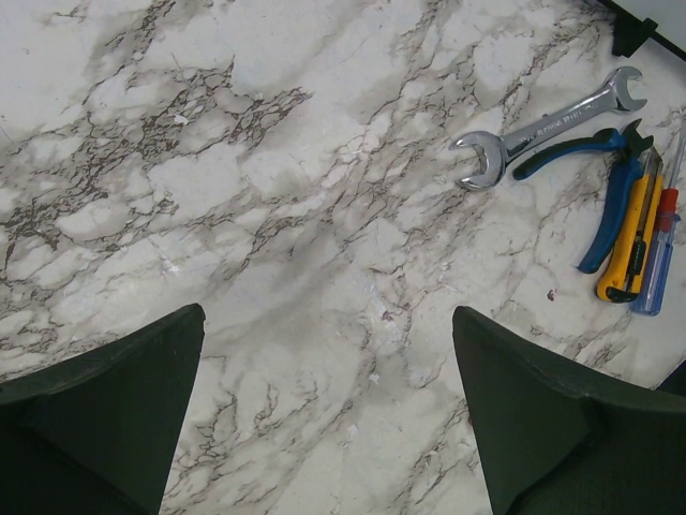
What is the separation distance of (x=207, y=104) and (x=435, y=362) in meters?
0.247

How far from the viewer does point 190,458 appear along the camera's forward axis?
0.268 m

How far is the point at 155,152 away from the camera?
0.268 m

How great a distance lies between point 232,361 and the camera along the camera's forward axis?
27.8cm

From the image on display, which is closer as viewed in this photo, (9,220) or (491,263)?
(9,220)

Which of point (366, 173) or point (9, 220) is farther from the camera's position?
point (366, 173)

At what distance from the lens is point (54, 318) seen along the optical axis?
0.814ft

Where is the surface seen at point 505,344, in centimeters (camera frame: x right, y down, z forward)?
(4.0, 2.1, 10.5)

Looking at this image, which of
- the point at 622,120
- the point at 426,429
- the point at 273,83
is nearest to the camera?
the point at 273,83

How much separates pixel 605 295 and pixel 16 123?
0.449 metres

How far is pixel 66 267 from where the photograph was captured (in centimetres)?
25.1

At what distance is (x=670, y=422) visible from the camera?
50 mm

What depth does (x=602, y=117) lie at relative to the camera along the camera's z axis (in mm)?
379

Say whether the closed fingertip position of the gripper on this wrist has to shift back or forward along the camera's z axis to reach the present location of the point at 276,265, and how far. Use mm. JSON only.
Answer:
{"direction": "forward", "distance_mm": 140}

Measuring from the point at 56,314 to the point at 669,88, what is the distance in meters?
0.554

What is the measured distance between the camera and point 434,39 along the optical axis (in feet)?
1.089

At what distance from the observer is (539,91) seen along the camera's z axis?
1.184ft

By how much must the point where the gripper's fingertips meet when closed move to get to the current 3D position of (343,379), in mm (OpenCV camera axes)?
(5, 64, 151)

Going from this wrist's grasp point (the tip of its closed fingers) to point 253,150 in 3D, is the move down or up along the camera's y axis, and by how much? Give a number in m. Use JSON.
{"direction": "up", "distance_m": 0.095}

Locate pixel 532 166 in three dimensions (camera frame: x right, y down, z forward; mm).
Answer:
(152, -78, 342)

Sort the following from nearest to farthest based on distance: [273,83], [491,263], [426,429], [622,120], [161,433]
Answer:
[161,433]
[273,83]
[426,429]
[491,263]
[622,120]

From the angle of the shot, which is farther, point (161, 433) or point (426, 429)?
point (426, 429)

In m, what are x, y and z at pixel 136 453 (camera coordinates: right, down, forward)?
(-0.051, 0.047, 0.102)

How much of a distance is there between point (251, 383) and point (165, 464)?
6.49 inches

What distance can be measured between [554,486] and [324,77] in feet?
0.957

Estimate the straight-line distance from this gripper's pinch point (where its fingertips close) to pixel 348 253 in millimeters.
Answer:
158

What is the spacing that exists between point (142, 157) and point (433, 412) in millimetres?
273
